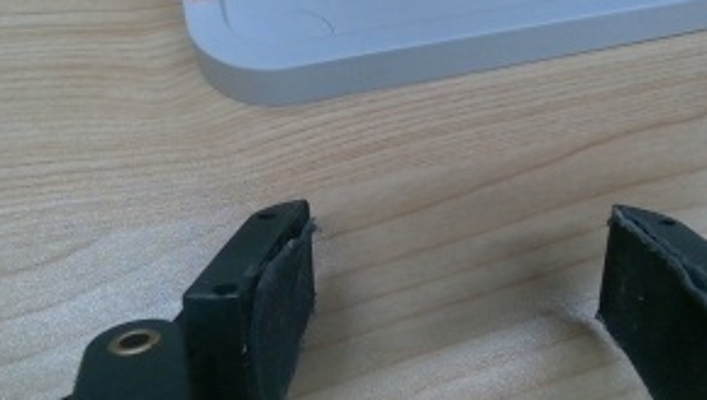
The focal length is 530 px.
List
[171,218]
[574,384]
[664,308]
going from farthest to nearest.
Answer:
[171,218]
[574,384]
[664,308]

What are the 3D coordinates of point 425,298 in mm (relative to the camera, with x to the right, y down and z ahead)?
(15, 21, 109)

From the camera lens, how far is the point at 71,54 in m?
0.147

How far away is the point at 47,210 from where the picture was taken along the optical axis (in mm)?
122

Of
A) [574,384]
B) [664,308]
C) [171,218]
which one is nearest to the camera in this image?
[664,308]

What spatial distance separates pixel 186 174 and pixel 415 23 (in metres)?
0.069

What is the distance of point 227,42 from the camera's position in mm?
132

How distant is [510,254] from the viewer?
0.373 feet

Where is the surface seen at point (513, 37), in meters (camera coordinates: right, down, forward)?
(0.042, -0.043, 0.137)

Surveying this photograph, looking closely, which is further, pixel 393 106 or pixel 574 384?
pixel 393 106

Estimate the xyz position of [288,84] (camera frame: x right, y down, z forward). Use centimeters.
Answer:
(-1.5, -2.8, 13.1)

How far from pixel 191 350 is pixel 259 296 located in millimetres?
10

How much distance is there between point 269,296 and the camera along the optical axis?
0.074 metres

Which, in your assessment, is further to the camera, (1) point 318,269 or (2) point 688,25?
(2) point 688,25

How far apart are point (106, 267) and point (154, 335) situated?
0.054 m

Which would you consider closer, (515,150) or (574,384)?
(574,384)

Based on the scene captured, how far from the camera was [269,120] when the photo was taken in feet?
0.440

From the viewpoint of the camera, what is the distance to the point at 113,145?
0.430 feet

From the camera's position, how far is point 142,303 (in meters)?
0.110

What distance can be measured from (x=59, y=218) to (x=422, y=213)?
7.9 cm

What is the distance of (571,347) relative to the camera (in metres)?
0.102

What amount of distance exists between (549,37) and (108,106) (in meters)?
0.115

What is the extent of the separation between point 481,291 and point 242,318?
59mm
